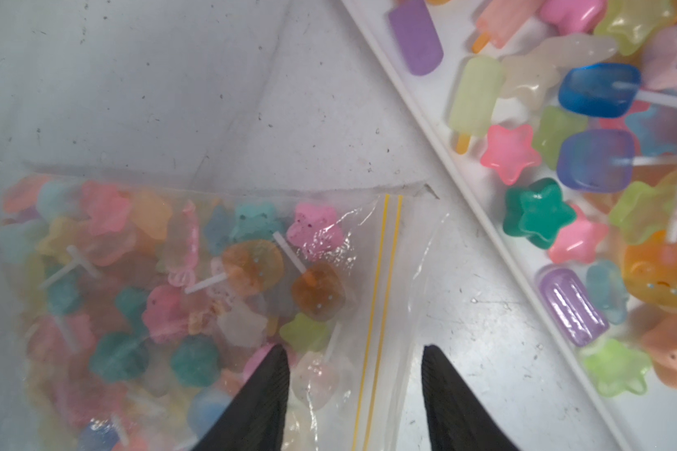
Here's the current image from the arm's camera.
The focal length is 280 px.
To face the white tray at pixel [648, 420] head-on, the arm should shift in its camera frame down.
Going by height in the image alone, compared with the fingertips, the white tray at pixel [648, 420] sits lower.
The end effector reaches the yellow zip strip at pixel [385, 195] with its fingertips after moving 11 mm right, 37 mm up and 48 mm forward.
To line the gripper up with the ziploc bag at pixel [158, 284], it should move 90 mm left and 2 mm up.
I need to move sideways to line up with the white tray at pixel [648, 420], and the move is 114 mm right.
